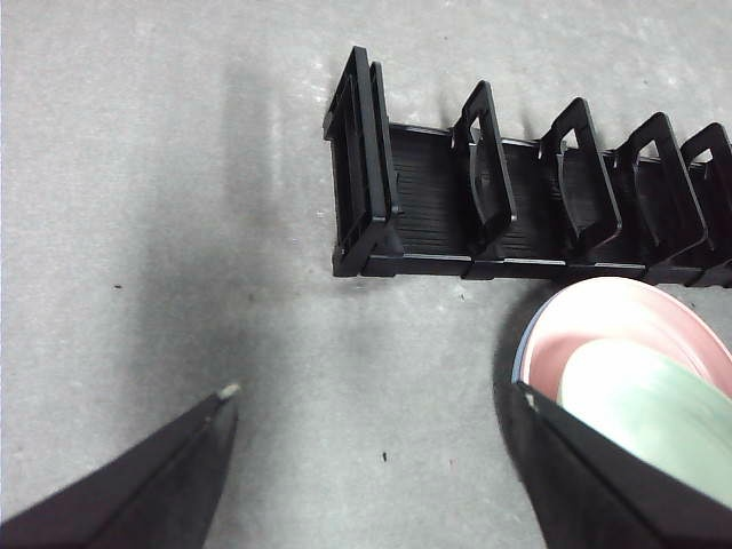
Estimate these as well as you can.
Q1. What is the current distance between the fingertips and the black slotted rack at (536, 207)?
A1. roughly 31.7 centimetres

